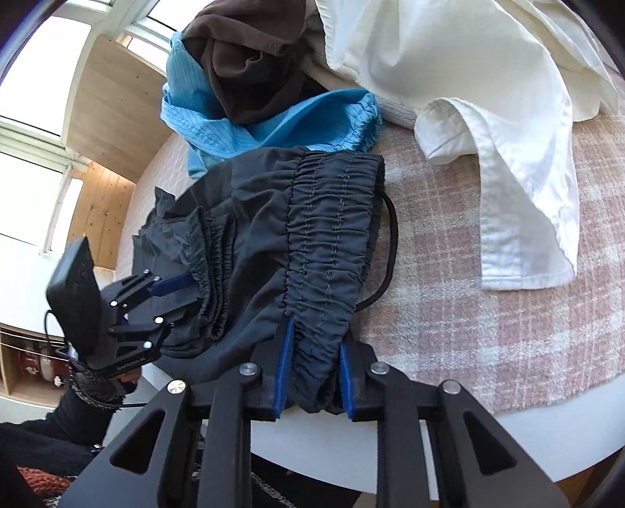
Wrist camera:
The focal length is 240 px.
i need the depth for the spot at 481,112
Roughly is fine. Around 8 centimeters
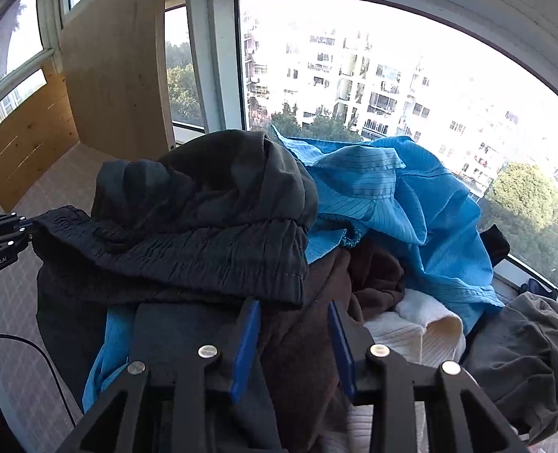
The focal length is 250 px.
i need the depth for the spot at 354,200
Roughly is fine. Around 21 centimeters
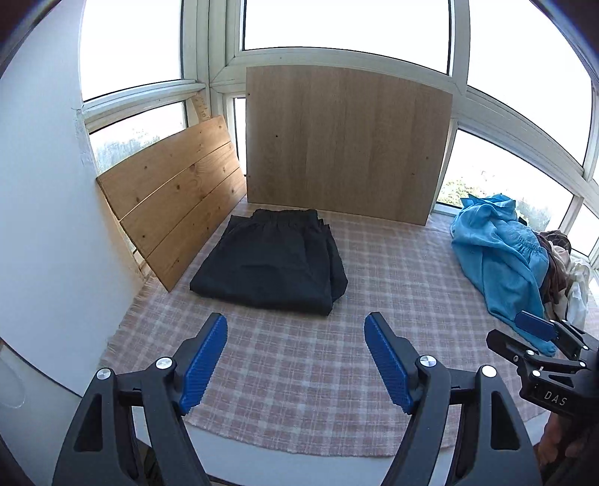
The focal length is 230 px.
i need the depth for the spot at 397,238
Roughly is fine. Around 56 centimeters
